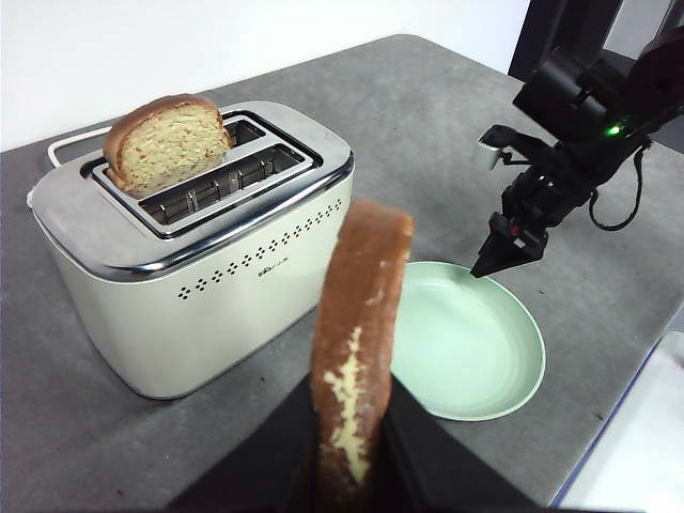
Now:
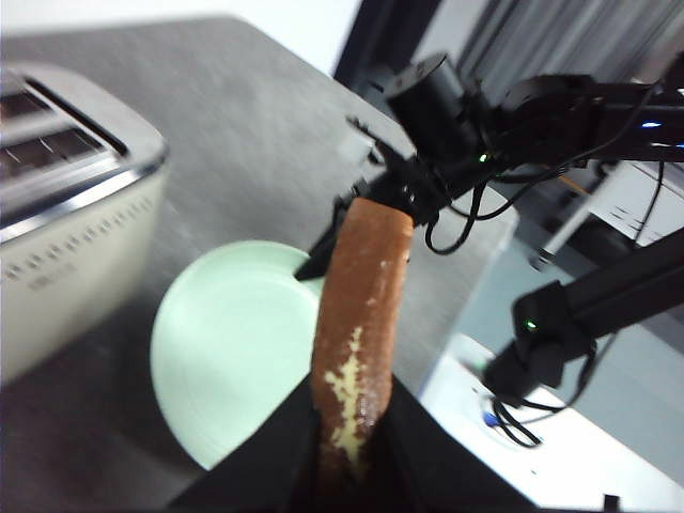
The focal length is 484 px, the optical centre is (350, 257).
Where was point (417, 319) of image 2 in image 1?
[617, 313]
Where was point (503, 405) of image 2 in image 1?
out of view
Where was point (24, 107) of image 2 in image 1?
[245, 135]
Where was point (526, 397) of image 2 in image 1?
out of view
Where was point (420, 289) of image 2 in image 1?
[620, 281]
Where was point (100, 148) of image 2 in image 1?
[302, 160]
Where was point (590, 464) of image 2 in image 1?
out of view
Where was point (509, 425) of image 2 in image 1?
out of view
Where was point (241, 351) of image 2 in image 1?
[425, 334]
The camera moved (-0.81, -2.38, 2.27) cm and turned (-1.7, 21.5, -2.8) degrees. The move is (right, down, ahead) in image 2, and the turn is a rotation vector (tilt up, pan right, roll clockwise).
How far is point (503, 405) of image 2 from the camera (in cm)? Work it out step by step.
In image 1: out of view, so can't triangulate
Depth by eye ≈ 58.2 cm
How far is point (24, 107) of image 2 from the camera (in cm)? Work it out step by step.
In image 1: (245, 135)
Lens distortion: small
Without the rotation = (245, 135) rotated by (1.7, -21.5, 2.8) degrees = (33, 86)
Disparity in y = 86 - 107 = -21 px
Pixels from centre = 86 - 257 = -171 px
Depth = (focal length × move down - pixels from centre × move ahead) / disparity = (484 × (-2.38) - (-171) × 2.27) / (-21) = (-1151.92 - (-388.17)) / (-21) = -763.75 / (-21) = 36.4 cm
